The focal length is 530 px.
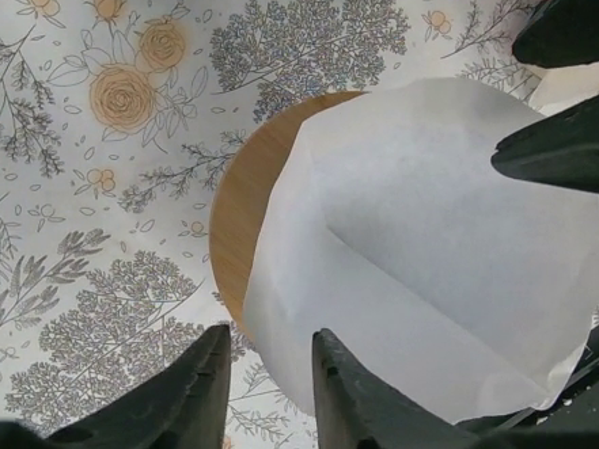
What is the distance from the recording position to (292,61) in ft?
1.152

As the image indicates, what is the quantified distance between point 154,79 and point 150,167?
0.054 metres

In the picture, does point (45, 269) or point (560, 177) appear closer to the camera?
point (560, 177)

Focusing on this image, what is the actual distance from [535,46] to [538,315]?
0.081 meters

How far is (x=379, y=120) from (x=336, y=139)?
0.013 metres

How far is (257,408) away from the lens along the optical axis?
375 mm

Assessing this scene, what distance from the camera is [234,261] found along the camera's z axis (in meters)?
0.212

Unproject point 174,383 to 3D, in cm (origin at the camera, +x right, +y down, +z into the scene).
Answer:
(-2.3, 3.0, 9.5)

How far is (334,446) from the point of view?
3.49 inches

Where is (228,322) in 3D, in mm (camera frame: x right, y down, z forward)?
(-49, 68, 362)

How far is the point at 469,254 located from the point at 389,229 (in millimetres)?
30

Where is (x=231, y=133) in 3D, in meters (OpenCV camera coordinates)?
(-0.044, -0.058, 0.348)

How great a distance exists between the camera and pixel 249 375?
37.0cm

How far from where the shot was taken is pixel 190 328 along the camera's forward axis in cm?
35.7

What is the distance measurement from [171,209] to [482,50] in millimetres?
238

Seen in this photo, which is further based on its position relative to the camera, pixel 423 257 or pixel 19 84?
pixel 19 84

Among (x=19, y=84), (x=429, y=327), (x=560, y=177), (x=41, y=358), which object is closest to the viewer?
(x=560, y=177)

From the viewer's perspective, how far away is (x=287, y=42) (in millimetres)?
349

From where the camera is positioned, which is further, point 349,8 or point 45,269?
point 349,8

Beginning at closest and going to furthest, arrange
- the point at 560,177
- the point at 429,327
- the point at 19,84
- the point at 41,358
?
the point at 560,177 < the point at 429,327 < the point at 19,84 < the point at 41,358

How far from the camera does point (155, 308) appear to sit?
35.1 centimetres

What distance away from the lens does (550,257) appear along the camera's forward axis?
169 mm

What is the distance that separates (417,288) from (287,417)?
0.224 metres
